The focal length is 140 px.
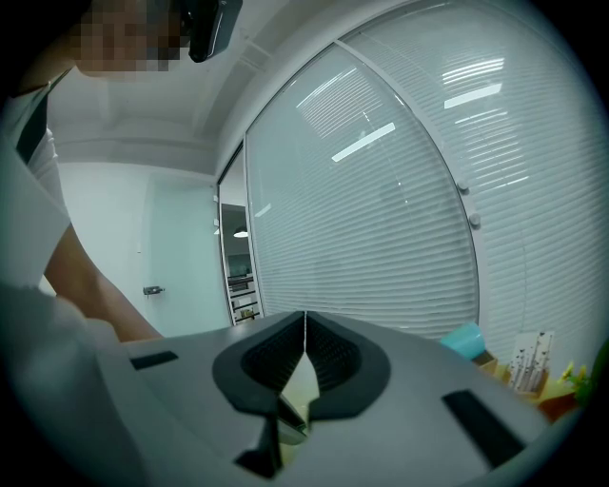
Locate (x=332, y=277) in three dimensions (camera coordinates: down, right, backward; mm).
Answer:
(141, 101, -545)

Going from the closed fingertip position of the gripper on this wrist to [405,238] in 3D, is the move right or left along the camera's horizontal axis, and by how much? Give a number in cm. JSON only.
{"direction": "right", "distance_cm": 30.3}

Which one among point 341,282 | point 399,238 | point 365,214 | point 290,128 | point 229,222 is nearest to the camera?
point 399,238

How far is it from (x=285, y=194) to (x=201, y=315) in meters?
1.420

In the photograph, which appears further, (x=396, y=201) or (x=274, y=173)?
(x=274, y=173)

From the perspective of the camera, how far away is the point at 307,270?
624 millimetres

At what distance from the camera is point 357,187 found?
0.474 meters

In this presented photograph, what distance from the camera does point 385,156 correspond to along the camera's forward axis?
1.316ft

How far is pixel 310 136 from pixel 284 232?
488mm

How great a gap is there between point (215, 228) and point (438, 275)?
5.889ft

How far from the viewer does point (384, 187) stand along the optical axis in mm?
414

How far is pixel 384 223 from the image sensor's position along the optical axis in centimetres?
42.1

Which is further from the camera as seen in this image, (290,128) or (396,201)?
(290,128)

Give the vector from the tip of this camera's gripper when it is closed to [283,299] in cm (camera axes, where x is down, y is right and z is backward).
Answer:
(25.7, -11.9, -62.5)

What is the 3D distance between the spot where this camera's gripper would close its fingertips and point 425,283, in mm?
429

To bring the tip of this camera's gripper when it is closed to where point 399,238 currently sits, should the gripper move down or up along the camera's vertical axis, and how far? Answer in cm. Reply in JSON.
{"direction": "up", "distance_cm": 6.2}

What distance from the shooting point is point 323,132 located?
550 millimetres

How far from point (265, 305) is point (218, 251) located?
94.8 centimetres

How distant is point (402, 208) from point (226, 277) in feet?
5.352

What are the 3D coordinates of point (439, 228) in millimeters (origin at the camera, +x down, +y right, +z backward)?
(-34, 369, -317)

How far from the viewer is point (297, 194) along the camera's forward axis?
65.5cm

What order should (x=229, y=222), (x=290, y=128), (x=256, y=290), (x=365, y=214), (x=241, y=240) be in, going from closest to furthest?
(x=365, y=214) → (x=290, y=128) → (x=256, y=290) → (x=229, y=222) → (x=241, y=240)

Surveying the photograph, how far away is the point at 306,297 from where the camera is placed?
0.627 m

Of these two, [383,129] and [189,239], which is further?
[189,239]

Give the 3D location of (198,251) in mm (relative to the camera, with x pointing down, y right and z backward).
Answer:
(108, -1111, -1274)

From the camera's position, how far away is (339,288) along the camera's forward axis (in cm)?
52.6

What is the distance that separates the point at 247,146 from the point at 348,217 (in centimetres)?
105.7
